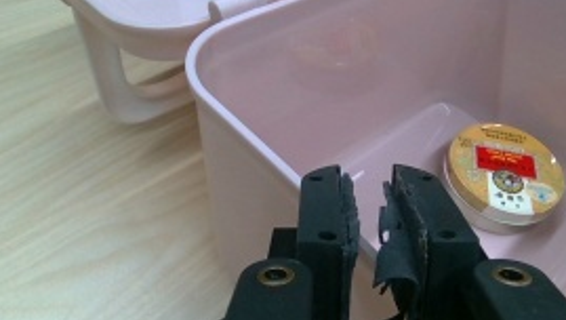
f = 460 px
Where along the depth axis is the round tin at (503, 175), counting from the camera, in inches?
9.9 inches
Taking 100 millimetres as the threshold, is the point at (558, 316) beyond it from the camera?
No
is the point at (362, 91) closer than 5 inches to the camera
No
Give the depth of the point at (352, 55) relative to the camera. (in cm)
22.0 centimetres
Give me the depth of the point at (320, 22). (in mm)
189 millimetres
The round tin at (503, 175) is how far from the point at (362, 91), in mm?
96 millimetres
